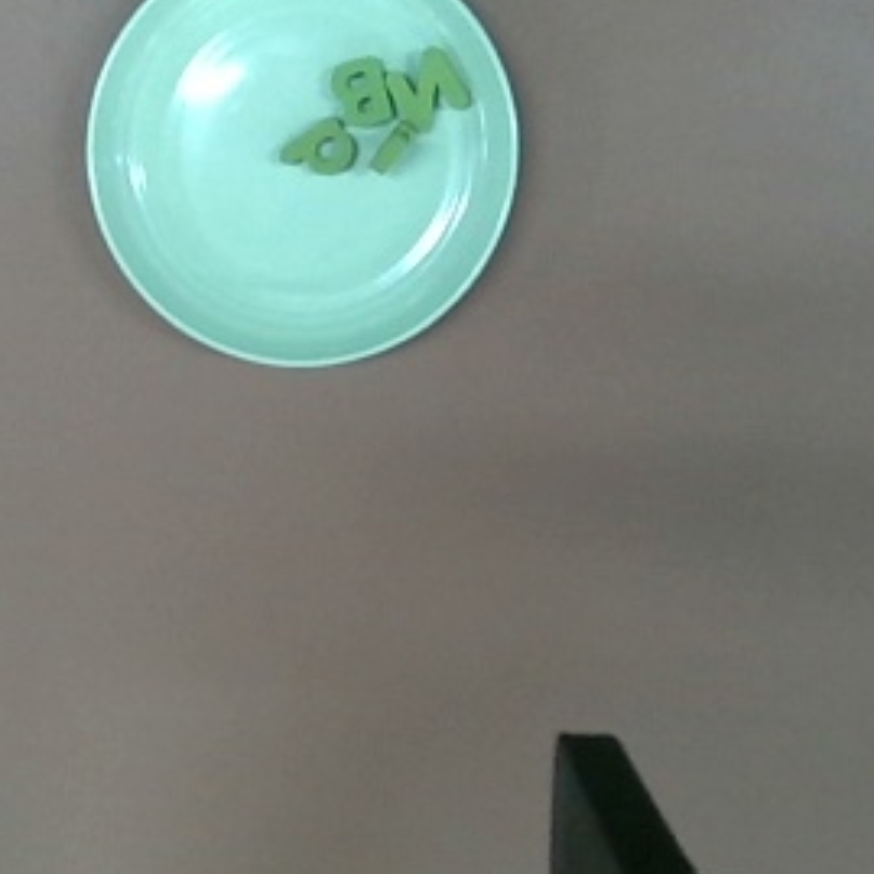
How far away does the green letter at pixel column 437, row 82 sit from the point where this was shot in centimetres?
Approx. 58.6 cm.
